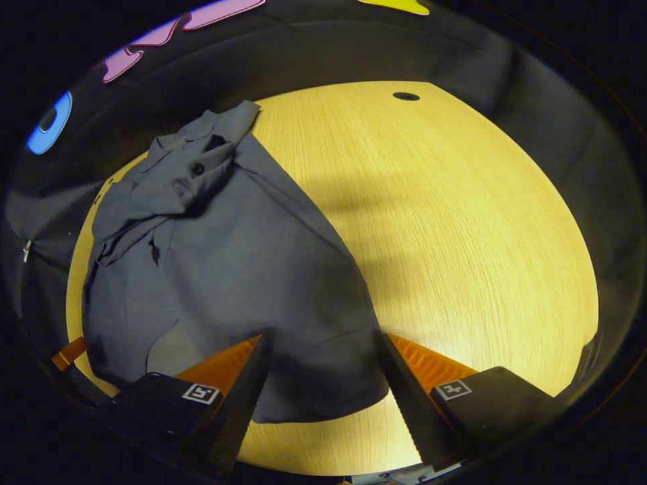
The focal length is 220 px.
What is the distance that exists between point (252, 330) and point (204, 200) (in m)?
0.195

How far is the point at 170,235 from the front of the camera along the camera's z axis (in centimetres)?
23.1

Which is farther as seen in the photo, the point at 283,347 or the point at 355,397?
the point at 283,347

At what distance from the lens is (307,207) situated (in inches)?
8.21

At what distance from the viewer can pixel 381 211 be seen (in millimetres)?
199

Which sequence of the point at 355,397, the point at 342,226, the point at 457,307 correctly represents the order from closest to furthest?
1. the point at 355,397
2. the point at 457,307
3. the point at 342,226

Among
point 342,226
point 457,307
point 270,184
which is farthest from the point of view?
point 270,184

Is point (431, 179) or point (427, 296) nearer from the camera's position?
point (427, 296)

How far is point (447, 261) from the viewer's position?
0.165 m

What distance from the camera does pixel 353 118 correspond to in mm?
288

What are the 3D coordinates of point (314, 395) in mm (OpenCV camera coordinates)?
(-6, 129, 124)

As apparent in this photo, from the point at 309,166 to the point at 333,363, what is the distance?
0.769 ft

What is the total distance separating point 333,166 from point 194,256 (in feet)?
0.649

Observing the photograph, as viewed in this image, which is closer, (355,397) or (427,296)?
(355,397)

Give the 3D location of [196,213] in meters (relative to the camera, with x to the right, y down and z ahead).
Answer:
(-0.162, -0.044, 0.240)

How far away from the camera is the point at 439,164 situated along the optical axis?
0.711 ft

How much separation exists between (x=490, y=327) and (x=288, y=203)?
23.3cm

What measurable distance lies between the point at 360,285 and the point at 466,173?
0.198 m

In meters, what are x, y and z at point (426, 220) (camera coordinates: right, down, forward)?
(0.098, -0.024, 0.186)

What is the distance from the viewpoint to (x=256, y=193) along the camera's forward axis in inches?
9.24

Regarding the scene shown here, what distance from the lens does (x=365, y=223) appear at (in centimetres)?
19.7

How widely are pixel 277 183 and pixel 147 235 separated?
0.217 meters

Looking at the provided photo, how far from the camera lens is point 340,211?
0.208 m
